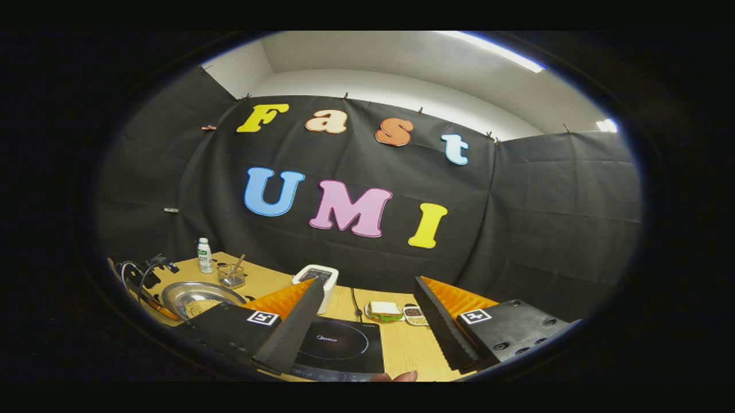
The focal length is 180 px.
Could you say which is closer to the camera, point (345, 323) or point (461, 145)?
point (345, 323)

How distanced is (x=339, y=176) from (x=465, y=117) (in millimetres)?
1056

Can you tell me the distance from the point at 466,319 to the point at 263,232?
3.401ft

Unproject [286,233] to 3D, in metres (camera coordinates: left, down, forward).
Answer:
(0.447, 0.079, 0.875)

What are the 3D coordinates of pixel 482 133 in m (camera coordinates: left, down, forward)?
(-0.828, -0.717, 0.867)

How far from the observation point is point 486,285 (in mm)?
818

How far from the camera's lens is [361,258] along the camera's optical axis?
0.894 m

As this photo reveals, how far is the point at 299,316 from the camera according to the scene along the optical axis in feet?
0.270

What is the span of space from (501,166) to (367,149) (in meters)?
0.888

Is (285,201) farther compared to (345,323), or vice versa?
(285,201)

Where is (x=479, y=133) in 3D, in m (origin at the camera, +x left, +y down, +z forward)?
(-0.792, -0.700, 0.867)

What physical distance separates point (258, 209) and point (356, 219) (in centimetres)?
57.9

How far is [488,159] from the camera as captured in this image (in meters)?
0.872

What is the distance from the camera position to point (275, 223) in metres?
0.869

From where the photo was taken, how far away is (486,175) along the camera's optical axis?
88.2 centimetres

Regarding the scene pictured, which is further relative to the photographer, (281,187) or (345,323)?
(281,187)

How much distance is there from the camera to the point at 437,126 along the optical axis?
0.871 m

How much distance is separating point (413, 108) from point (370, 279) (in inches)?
49.24

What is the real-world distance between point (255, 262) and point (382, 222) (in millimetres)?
860

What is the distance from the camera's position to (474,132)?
86.8cm

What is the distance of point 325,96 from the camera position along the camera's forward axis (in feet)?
2.754
